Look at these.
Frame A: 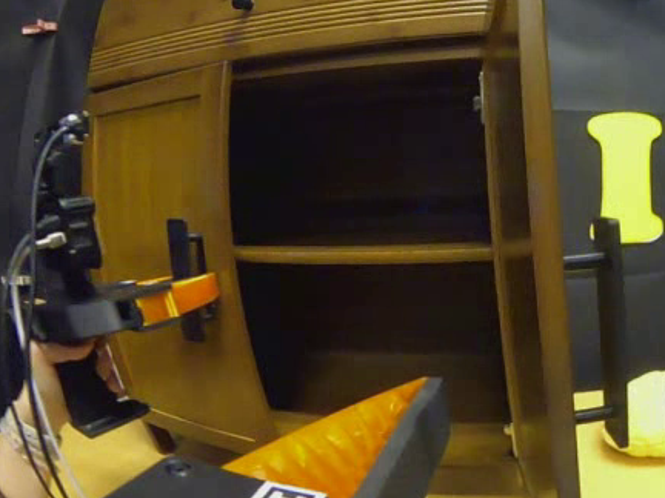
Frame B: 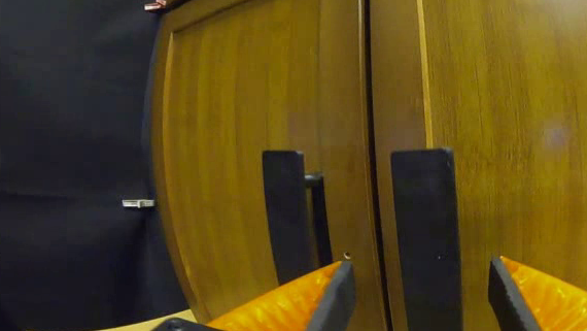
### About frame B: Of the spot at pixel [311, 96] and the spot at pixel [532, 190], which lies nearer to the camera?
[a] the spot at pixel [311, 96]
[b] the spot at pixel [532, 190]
[b]

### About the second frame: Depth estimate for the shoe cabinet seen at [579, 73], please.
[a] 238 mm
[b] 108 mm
[b]

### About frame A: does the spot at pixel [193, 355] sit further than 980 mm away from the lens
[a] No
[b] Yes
[a]

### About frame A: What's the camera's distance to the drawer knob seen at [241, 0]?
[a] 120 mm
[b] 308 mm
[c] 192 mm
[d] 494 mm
[d]

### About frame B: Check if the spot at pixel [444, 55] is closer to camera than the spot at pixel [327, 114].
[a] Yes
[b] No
[a]

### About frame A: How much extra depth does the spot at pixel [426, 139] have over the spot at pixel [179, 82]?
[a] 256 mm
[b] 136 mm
[a]

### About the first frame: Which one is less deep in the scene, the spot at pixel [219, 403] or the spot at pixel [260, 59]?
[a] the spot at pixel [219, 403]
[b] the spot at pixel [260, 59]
[b]

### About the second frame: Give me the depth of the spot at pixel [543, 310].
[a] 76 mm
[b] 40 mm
[a]

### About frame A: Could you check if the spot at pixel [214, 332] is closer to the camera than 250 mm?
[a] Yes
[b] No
[b]

